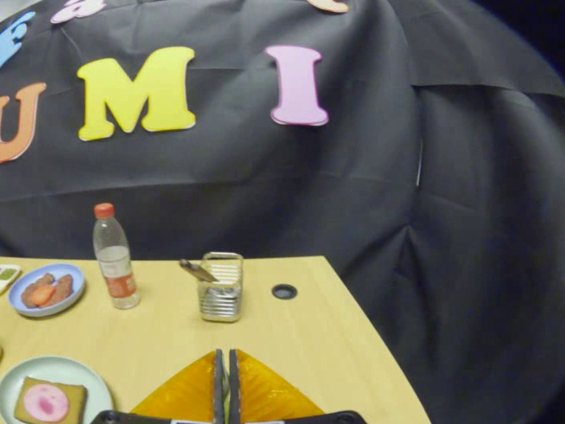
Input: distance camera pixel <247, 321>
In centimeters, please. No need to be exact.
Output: 43 centimeters
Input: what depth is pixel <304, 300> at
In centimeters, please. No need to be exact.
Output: 52 centimeters
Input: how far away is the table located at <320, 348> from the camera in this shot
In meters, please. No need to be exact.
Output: 0.37 meters
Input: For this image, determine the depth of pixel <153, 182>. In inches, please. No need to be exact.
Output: 26 inches
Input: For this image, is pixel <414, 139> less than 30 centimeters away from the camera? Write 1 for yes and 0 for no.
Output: 0
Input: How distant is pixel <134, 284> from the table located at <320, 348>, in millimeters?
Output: 379 millimeters
